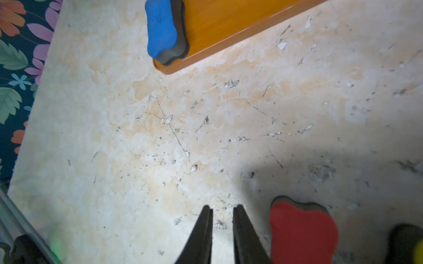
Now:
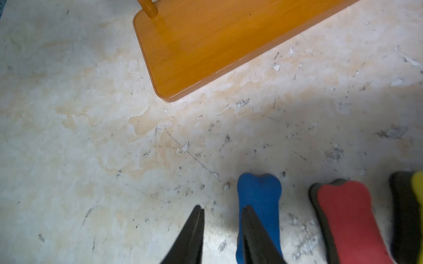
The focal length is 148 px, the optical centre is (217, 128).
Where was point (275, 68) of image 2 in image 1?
[279, 46]
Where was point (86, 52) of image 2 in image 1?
[114, 15]
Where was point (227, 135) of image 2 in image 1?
[207, 117]
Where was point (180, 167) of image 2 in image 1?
[161, 138]
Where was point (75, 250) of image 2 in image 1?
[85, 178]
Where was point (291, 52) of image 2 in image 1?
[307, 26]
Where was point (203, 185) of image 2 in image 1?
[174, 160]
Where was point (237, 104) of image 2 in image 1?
[225, 85]
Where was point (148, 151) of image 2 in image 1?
[141, 115]
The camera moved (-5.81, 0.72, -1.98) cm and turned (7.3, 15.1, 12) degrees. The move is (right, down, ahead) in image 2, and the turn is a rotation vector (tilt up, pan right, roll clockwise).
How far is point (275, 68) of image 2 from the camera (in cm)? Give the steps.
Match in image 1: (279, 46)
Lens distortion: small, but non-square pixels can throw off triangulation
Depth ≈ 16.1 cm
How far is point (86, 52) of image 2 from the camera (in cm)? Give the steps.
Match in image 1: (114, 15)
Lens distortion: small, but non-square pixels can throw off triangulation
Depth ≈ 21.6 cm
